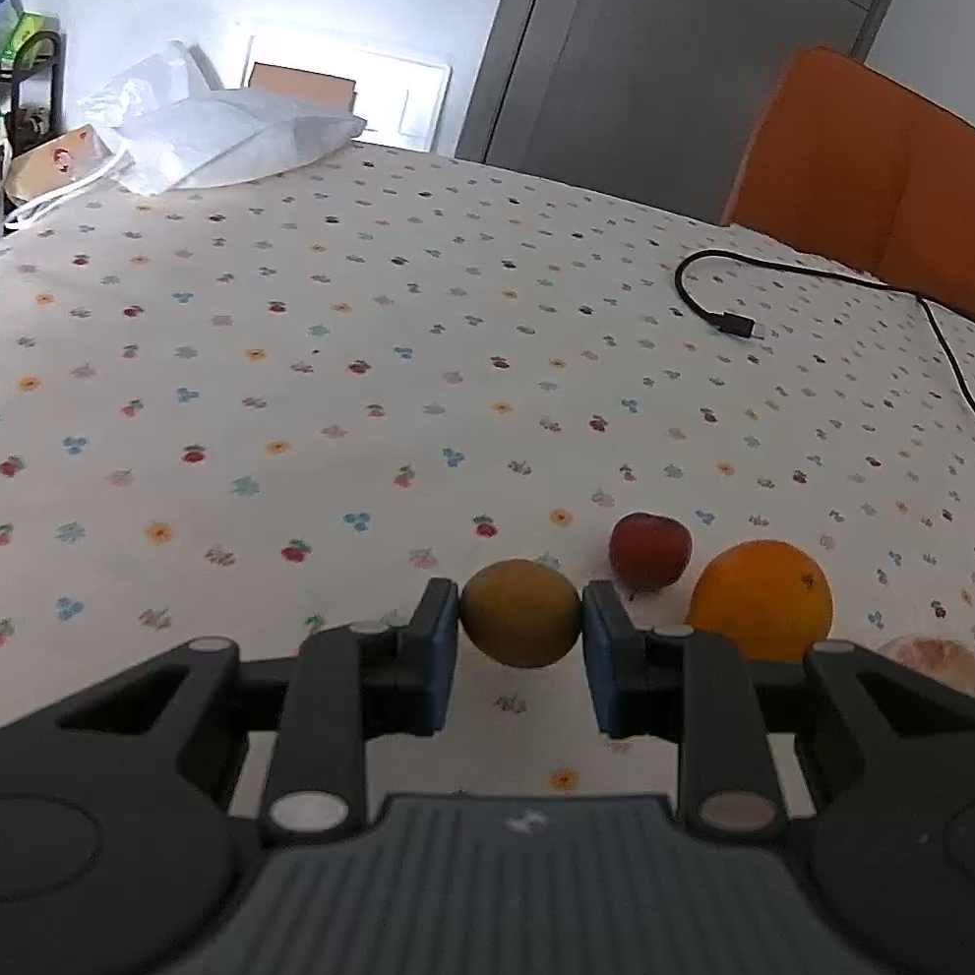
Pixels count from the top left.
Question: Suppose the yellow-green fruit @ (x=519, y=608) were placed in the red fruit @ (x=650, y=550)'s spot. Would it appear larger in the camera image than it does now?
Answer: No

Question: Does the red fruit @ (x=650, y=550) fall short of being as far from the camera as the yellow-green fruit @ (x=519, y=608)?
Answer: No

